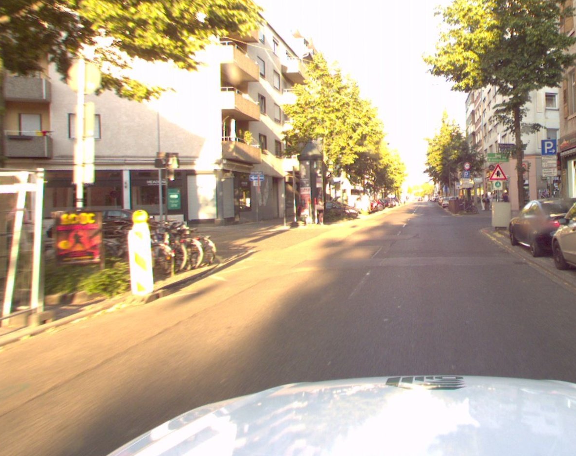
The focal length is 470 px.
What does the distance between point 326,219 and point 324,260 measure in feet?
71.6

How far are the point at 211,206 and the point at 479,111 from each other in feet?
130

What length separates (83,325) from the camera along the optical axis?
747cm

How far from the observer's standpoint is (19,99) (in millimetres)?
28835

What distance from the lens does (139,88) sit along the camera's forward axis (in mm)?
11446

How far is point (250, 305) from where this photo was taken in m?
7.64

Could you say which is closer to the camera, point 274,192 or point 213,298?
point 213,298

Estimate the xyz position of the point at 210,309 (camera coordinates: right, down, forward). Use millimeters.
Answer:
(-1019, 1154, 7574)

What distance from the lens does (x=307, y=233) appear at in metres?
22.5

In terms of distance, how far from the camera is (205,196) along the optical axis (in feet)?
101

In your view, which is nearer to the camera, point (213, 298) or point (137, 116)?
point (213, 298)

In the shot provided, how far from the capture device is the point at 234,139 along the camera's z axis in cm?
3209

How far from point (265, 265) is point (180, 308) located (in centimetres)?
441

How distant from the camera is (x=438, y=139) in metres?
63.9

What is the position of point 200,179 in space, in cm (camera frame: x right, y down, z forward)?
(-476, -288, 3039)

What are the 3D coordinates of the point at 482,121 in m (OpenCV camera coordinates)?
(22.42, -12.20, 50.98)

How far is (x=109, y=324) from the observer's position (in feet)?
23.8

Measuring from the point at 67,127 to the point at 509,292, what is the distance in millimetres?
27844

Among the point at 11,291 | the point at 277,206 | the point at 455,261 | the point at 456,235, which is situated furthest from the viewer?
the point at 277,206

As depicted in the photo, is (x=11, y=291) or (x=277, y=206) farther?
(x=277, y=206)

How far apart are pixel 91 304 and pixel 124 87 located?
522 centimetres

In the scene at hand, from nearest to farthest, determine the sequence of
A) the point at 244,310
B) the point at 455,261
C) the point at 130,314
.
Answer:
the point at 244,310 < the point at 130,314 < the point at 455,261

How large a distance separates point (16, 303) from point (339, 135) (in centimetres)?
2631
